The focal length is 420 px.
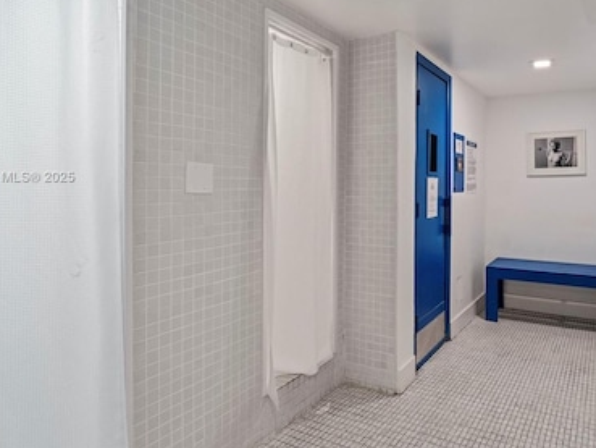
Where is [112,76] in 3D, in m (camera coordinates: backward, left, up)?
(-1.62, 0.63, 0.53)

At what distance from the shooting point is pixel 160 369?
74.5 inches

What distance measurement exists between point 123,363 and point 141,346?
0.09 m

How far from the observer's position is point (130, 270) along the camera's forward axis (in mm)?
1737

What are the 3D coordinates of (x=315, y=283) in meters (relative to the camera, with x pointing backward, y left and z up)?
(-2.69, -0.14, -0.35)

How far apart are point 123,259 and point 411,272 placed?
1.82 meters

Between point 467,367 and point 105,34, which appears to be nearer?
point 105,34

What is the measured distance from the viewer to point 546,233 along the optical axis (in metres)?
4.04

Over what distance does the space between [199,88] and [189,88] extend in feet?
0.16

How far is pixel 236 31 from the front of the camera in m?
2.05

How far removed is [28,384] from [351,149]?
196cm

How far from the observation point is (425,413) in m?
2.51

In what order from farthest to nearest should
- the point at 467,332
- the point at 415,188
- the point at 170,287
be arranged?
the point at 467,332
the point at 415,188
the point at 170,287

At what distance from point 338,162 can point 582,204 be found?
277cm

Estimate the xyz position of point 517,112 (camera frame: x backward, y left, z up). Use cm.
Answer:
(-408, -235, 119)

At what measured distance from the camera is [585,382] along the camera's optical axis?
2.62 meters

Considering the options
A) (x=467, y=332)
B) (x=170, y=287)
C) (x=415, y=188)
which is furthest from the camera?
(x=467, y=332)

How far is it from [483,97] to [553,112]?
0.73 meters

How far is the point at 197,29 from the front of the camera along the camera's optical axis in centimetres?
189

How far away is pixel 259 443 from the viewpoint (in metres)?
2.37

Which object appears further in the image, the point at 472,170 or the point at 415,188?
the point at 472,170

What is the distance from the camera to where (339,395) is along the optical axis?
283 cm

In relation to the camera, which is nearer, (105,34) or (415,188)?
(105,34)
